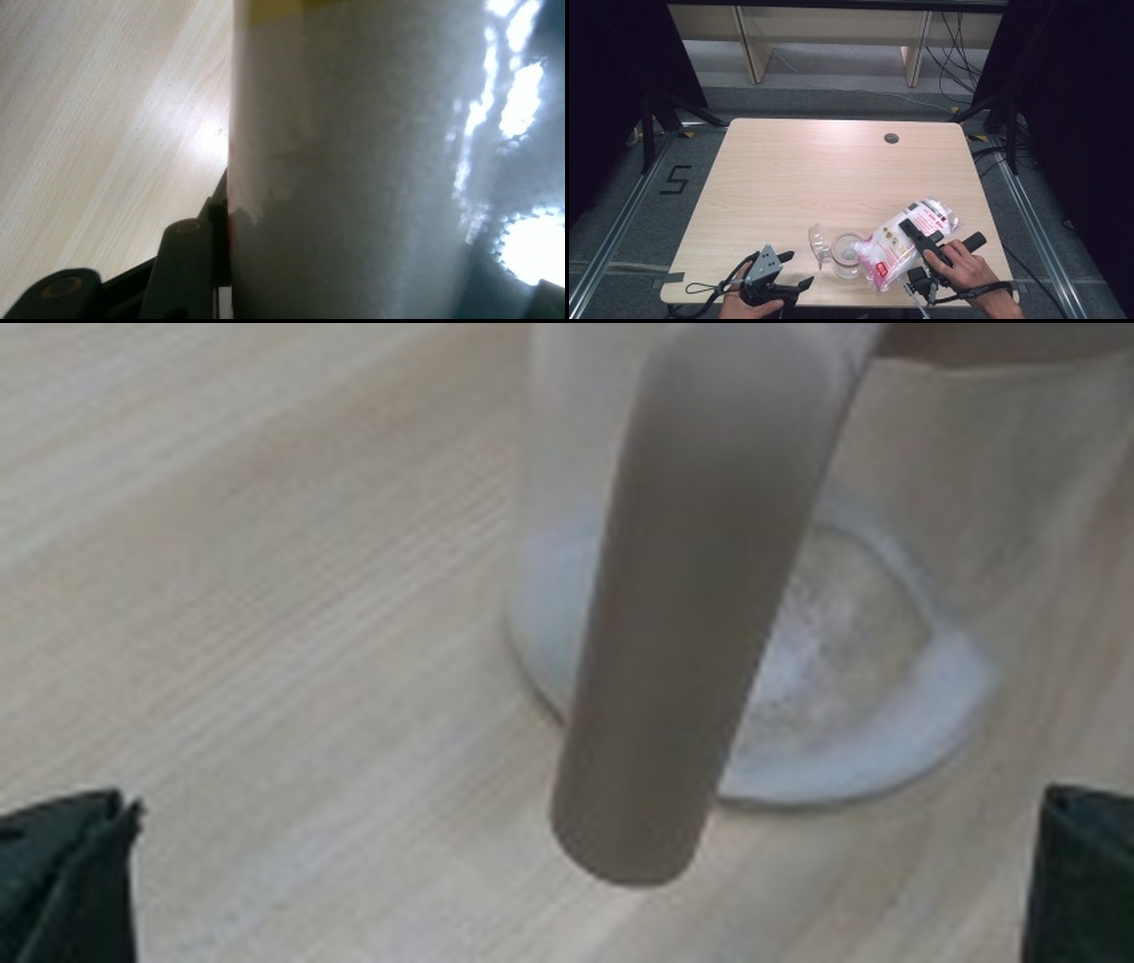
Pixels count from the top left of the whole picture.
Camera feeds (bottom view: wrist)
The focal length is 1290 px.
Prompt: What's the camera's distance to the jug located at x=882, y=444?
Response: The photo places the jug located at x=882, y=444 at a depth of 14.6 cm.

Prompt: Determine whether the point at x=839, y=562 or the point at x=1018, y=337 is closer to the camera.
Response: From the camera's viewpoint, the closer of the point at x=839, y=562 and the point at x=1018, y=337 is the point at x=1018, y=337.

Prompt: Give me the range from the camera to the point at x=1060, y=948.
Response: As far as I can tell, the point at x=1060, y=948 is 9.4 cm from the camera.

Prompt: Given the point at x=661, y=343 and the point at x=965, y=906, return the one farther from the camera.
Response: Comparing the point at x=661, y=343 with the point at x=965, y=906, the object at greater depth is the point at x=965, y=906.

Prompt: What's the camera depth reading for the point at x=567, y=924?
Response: The distance from the camera to the point at x=567, y=924 is 17.5 cm.

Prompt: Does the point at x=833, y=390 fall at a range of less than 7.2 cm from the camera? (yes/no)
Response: no

